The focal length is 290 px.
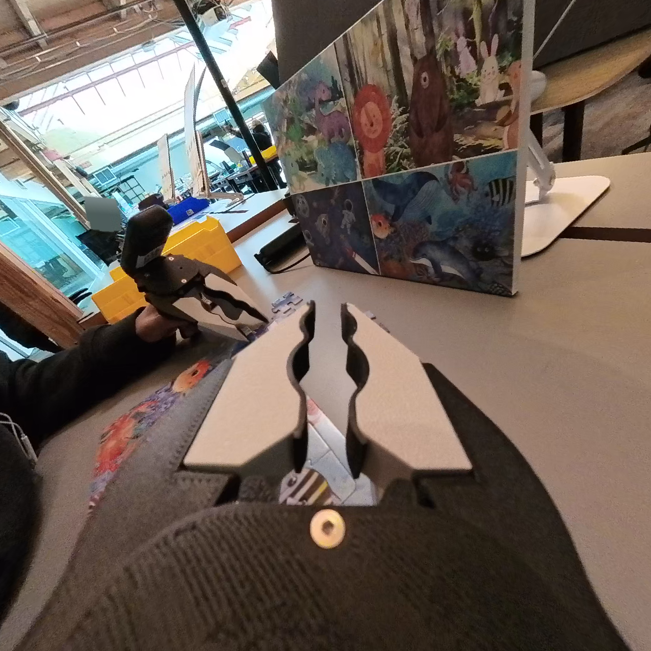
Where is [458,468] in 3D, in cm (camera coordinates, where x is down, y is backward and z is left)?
(3.2, -6.2, -2.9)

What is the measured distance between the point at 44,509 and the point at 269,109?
1.663ft

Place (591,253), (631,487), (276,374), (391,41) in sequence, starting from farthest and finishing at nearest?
(591,253), (391,41), (631,487), (276,374)

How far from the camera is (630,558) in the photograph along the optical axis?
11.0 centimetres

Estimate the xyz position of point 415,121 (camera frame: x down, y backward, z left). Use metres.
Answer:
(-0.162, -0.230, -0.072)

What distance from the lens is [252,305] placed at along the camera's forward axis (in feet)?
1.256

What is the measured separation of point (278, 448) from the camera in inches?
2.65

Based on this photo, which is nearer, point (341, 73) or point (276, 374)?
point (276, 374)

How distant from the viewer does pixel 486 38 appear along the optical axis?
6.76 inches

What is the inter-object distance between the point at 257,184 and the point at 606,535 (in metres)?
5.076

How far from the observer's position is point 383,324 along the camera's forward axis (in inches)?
11.29

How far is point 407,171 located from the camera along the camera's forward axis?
25.7 centimetres

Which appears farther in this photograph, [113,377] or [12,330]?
[12,330]

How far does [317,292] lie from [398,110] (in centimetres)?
22.0

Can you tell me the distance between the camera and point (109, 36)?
14.588 feet

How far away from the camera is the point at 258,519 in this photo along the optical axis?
5.1 centimetres

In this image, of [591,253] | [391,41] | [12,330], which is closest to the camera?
[391,41]

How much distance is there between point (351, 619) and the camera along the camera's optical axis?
0.130ft

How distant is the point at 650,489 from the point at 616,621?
0.182 ft

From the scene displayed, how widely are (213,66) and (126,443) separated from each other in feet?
5.746

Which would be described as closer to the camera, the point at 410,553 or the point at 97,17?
the point at 410,553

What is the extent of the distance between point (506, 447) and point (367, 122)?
290 mm

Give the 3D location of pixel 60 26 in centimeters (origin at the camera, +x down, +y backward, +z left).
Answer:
(-396.0, -393.6, 351.9)
